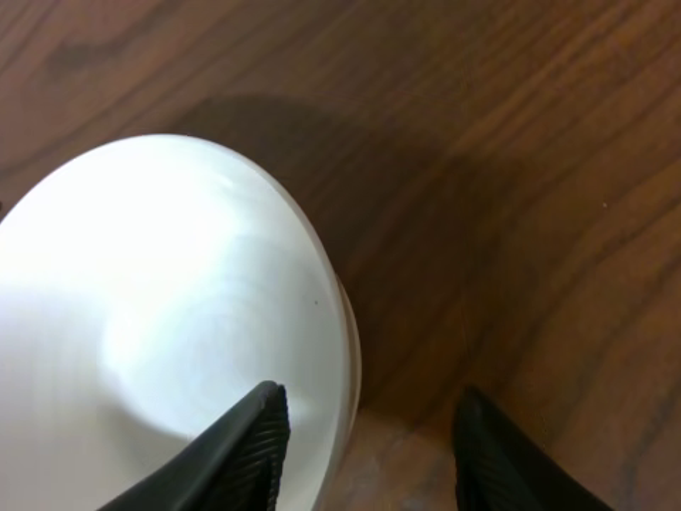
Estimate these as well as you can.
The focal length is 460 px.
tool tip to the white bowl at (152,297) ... 8.6 cm
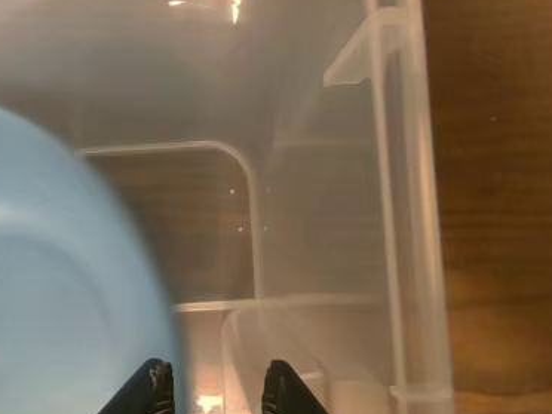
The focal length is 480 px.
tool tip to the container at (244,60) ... 15.8 cm
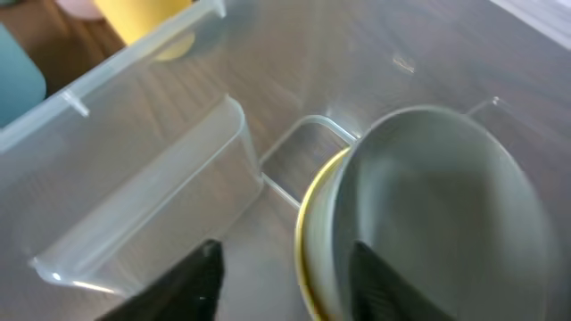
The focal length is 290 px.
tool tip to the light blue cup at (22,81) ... 21.4 cm
